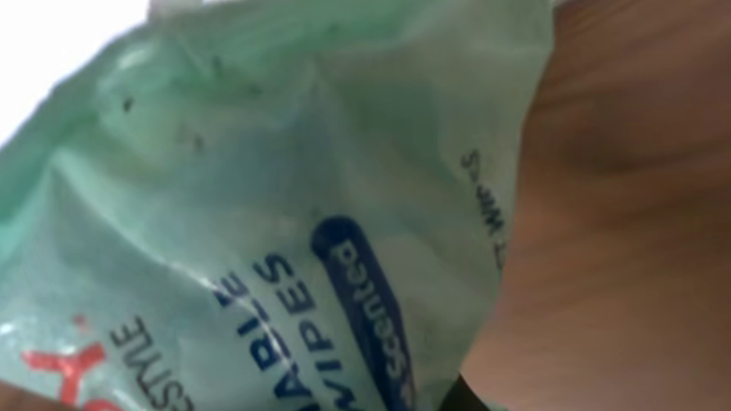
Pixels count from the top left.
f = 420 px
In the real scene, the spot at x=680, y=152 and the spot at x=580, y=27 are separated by 9 cm, point to point.
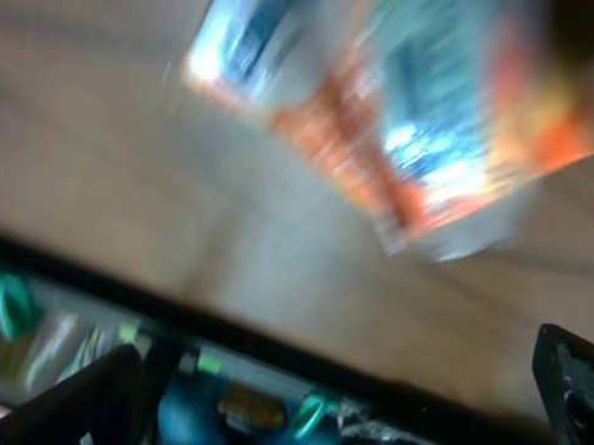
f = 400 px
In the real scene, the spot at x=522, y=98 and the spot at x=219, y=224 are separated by 15 cm, point to point.
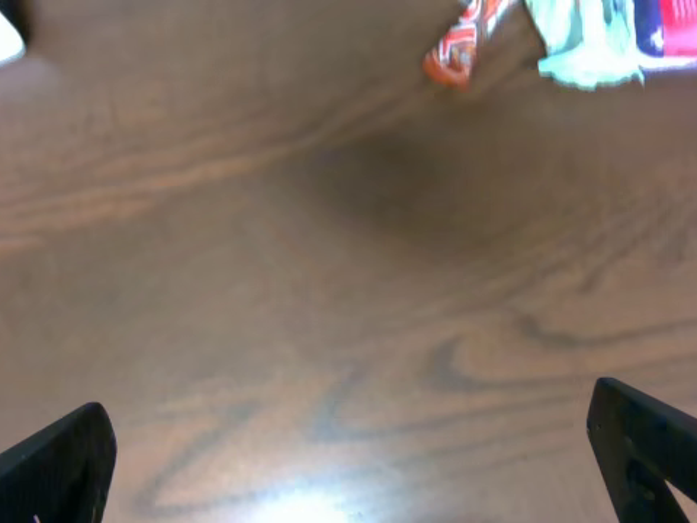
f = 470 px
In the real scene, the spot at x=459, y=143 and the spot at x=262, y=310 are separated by 21 cm, point to point.
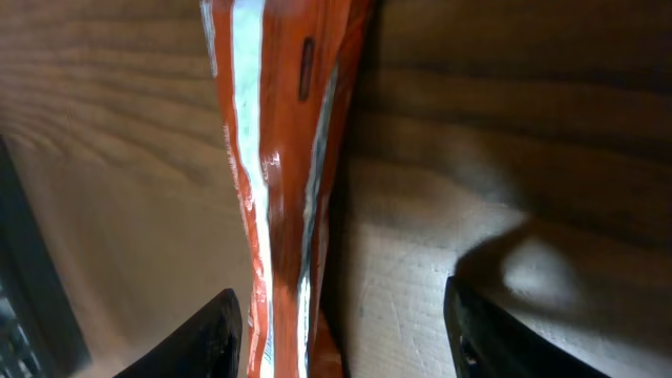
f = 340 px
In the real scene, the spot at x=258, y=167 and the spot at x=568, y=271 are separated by 8 cm, point to point.
